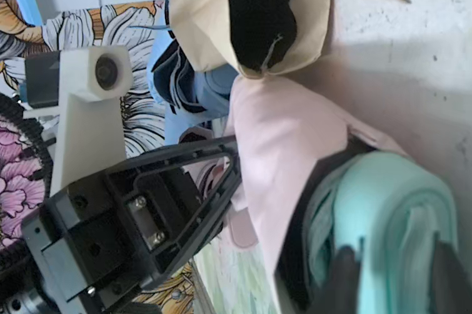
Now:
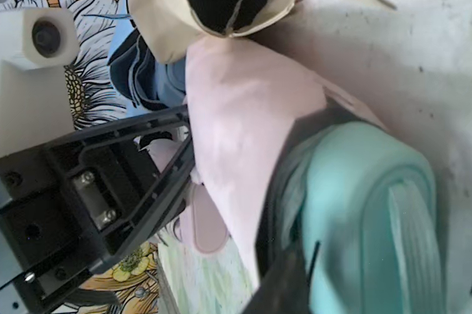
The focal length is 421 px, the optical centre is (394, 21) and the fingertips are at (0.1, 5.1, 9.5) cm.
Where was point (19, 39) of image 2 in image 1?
[84, 75]
